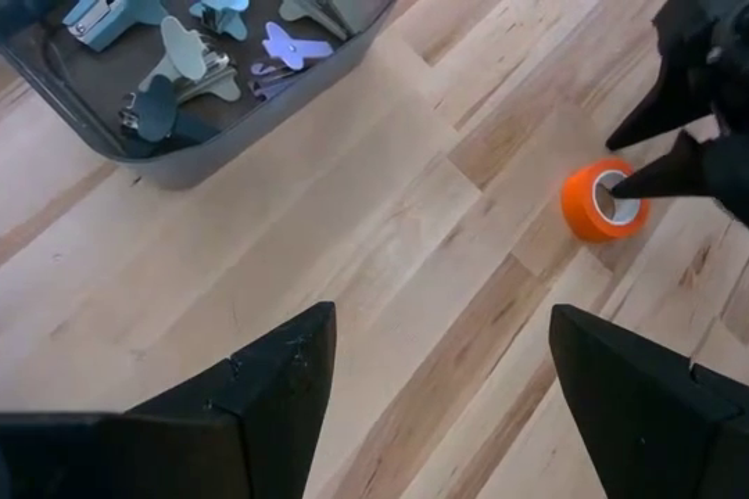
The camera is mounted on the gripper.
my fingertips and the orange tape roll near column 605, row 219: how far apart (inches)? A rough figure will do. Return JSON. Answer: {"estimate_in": 11}
